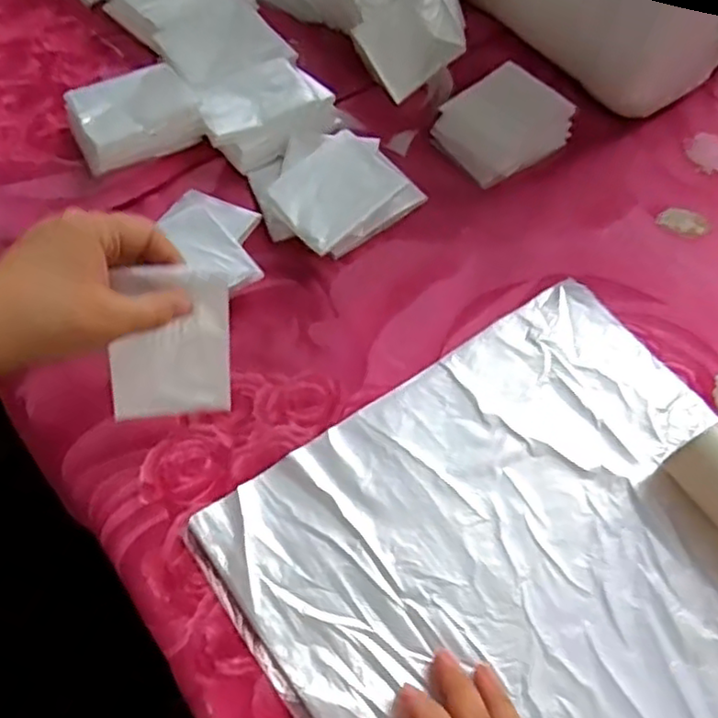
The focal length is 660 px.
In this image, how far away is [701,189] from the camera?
497 mm

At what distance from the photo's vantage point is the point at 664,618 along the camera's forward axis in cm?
34.0

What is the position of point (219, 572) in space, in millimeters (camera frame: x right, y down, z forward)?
(-75, 116, 351)

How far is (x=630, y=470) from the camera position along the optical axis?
383 mm

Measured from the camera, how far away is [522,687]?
0.33 m

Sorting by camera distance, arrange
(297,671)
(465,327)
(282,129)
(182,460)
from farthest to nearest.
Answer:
(282,129), (465,327), (182,460), (297,671)

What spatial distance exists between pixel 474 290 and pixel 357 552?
0.19m

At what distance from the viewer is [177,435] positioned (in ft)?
1.28

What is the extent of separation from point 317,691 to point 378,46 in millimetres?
452

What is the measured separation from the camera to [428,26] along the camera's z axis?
0.54 m

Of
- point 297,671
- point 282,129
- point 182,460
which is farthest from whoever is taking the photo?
point 282,129

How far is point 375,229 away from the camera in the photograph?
46.4 cm

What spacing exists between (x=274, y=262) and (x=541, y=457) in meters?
0.21

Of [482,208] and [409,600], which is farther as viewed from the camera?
[482,208]

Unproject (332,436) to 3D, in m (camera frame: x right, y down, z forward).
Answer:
(-0.016, 0.046, 0.391)

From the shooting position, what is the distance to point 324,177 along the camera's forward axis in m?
0.45

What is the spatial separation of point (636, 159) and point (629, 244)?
83 mm

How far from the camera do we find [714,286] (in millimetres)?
456

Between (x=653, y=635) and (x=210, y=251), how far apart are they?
0.34 m

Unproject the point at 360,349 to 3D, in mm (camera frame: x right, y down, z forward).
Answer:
(1, -6, 426)

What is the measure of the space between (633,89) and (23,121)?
1.502 ft

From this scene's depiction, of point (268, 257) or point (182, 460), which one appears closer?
point (182, 460)

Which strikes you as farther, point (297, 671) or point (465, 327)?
point (465, 327)
